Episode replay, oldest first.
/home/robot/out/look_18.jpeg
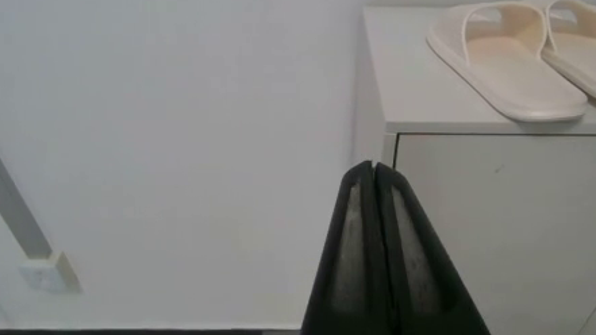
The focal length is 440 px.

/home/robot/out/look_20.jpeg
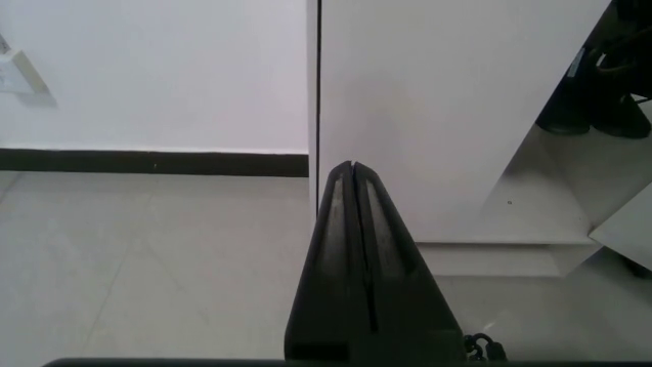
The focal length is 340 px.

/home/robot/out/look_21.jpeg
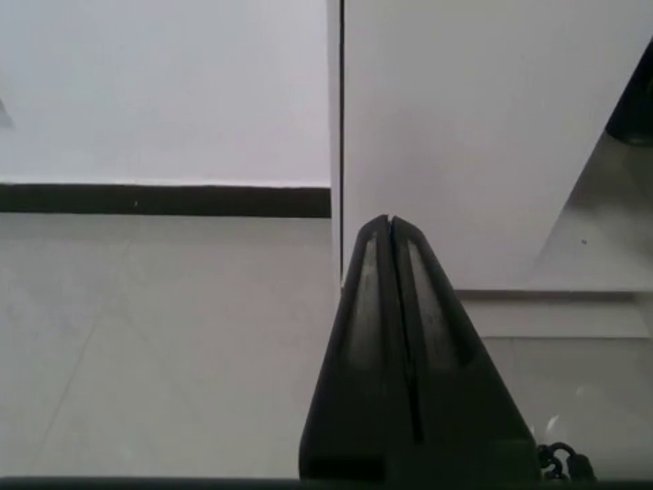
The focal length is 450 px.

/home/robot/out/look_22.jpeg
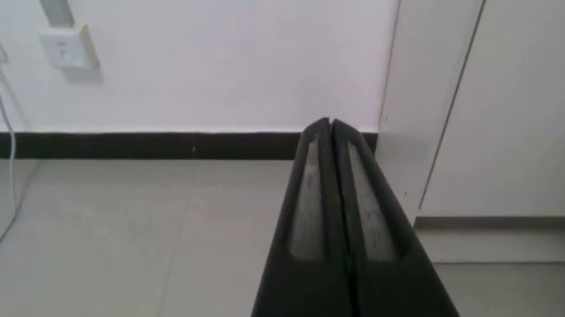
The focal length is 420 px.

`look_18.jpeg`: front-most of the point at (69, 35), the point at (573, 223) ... The point at (573, 223)
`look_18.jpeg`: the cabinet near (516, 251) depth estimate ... 41.7 centimeters
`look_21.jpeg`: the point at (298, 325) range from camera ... 72.1 centimeters
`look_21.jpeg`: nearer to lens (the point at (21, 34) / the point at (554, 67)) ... The point at (554, 67)
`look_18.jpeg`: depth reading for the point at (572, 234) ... 40.3 centimeters
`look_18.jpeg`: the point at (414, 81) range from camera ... 39.0 centimeters
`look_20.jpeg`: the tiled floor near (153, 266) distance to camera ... 66.3 centimeters
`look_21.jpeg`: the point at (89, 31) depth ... 64.6 centimeters
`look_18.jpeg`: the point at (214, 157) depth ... 72.2 centimeters
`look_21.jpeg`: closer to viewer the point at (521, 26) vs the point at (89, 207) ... The point at (521, 26)
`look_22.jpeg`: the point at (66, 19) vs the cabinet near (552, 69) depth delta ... 23.6 centimeters
